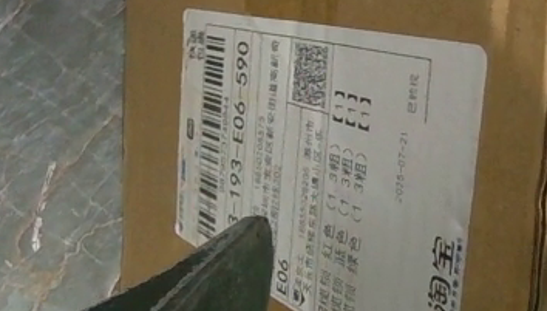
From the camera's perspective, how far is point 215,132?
21.2 centimetres

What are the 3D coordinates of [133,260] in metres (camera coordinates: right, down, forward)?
(-0.052, 0.041, 0.278)

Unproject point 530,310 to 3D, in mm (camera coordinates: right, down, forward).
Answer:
(48, 30, 120)

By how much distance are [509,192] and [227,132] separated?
4.05 inches

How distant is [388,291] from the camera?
5.85 inches

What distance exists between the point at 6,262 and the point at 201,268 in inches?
6.93

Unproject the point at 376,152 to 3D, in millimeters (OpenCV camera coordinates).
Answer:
(23, -1, 149)

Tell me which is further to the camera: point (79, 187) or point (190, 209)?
point (79, 187)

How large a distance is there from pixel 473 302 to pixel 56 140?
18.3 centimetres

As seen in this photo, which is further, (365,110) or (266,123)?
(266,123)

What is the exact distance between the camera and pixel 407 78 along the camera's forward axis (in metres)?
0.140

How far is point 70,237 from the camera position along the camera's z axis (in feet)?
0.905

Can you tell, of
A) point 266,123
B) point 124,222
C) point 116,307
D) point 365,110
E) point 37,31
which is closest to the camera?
point 116,307

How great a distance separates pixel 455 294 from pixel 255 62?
3.50 inches

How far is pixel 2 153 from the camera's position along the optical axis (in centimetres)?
25.9

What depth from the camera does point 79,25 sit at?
0.262 metres

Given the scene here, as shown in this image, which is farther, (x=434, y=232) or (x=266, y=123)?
(x=266, y=123)

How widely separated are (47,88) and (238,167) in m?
0.096

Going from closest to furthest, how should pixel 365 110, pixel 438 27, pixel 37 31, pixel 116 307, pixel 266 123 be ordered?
pixel 116 307, pixel 438 27, pixel 365 110, pixel 266 123, pixel 37 31

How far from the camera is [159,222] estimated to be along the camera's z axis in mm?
253

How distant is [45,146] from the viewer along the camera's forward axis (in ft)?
0.871

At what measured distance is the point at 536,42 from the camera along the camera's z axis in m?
0.114
